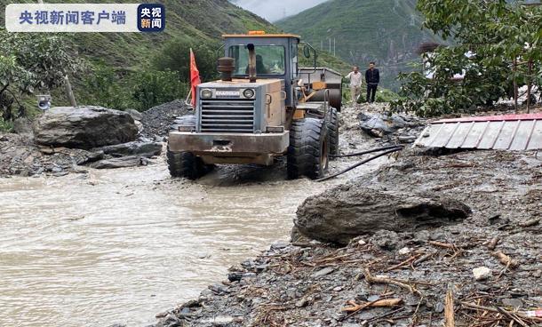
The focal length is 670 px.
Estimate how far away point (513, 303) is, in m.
3.357
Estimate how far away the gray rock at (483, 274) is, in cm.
376.8
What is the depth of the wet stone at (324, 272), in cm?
443.0
